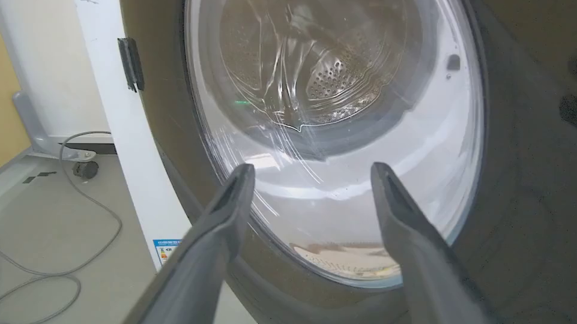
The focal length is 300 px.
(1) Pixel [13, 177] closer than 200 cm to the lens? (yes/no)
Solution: yes
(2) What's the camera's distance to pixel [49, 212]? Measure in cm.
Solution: 83.9 cm
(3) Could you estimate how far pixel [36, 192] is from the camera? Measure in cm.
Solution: 91.3 cm
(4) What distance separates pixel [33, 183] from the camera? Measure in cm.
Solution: 94.8 cm
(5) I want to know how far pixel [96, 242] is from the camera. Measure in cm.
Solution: 75.0 cm
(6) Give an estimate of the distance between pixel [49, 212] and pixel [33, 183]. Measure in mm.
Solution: 186 mm
